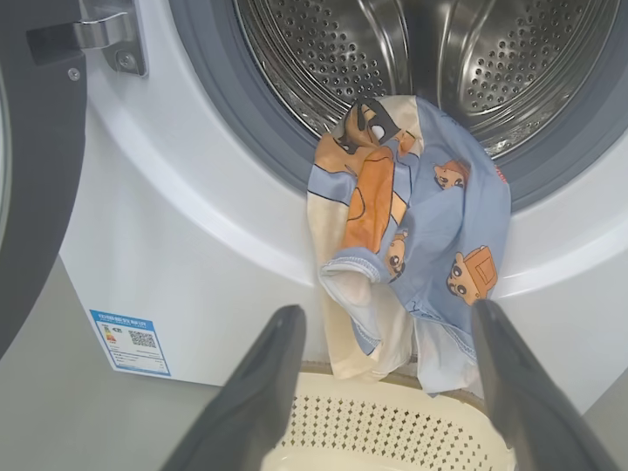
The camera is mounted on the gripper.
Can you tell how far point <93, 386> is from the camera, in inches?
Approx. 22.5 inches.
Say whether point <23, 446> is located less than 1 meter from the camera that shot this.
Yes.
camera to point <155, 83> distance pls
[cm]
Approx. 34.0 centimeters.
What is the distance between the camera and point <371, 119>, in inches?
Approx. 17.1 inches.
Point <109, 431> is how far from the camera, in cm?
Approx. 52.7 centimeters.
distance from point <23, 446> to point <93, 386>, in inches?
Approx. 3.5 inches.
